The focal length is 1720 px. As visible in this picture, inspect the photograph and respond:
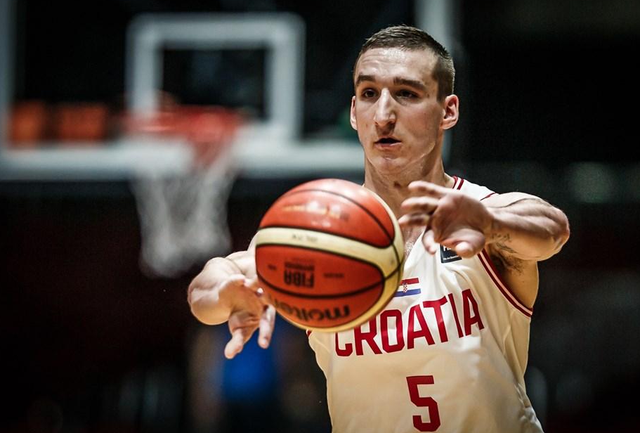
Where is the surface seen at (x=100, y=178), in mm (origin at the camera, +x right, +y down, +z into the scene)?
(-1887, -330, 14849)

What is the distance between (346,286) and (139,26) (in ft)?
35.8

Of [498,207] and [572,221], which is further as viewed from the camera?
[572,221]

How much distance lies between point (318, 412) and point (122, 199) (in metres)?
4.59

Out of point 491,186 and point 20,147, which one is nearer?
point 20,147

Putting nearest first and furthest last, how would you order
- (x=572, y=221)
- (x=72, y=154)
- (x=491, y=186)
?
(x=72, y=154) → (x=491, y=186) → (x=572, y=221)

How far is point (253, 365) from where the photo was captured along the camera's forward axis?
21331 mm

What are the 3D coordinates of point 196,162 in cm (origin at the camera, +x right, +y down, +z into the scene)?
(-104, -46, 1456)

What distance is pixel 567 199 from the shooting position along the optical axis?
20.4m

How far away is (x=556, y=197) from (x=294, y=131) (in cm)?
591

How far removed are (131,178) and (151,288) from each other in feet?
33.9

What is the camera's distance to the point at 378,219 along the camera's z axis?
5.32 m

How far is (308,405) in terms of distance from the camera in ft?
68.9

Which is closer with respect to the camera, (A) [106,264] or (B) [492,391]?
(B) [492,391]

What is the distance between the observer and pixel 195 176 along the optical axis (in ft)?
48.1

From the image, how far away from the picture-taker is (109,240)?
80.3 ft

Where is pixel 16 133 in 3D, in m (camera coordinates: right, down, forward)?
(-2.62, -0.71, 14.91)

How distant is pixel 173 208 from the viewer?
49.8 ft

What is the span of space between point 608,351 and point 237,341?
1703cm

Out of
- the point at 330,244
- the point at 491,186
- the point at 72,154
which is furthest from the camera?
the point at 491,186

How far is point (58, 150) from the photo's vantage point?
48.5 ft

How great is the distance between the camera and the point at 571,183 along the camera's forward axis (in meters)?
20.6

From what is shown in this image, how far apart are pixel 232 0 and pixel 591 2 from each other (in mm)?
5827
